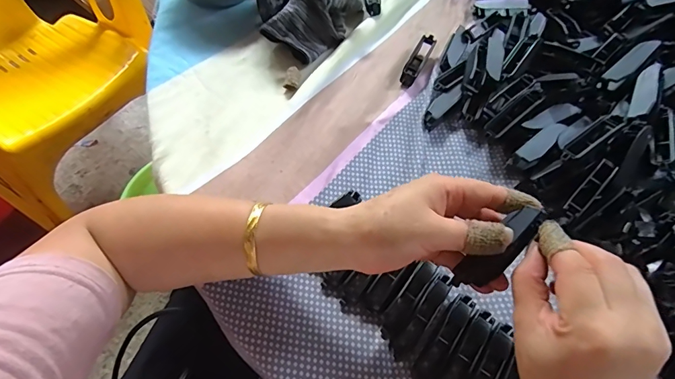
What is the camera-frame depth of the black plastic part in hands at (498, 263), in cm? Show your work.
Opposite edges: (457, 286), (537, 208)
Real span parallel to the image plane ≈ 7.4 cm
Span in the image = sqrt((537 - 457)^2 + (286 - 208)^2) = 112 px
Focal length ≈ 400 px
Distance from the camera = focal length * real span / span in the image = 400 * 7.4 / 112 = 26.4 cm
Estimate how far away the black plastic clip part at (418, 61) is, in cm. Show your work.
Opposite edges: (432, 35), (401, 87)
Real span parallel to the image plane ≈ 6.9 cm
Span in the image = sqrt((432 - 401)^2 + (87 - 35)^2) = 61 px
Distance from the camera = focal length * real span / span in the image = 400 * 6.9 / 61 = 45.2 cm
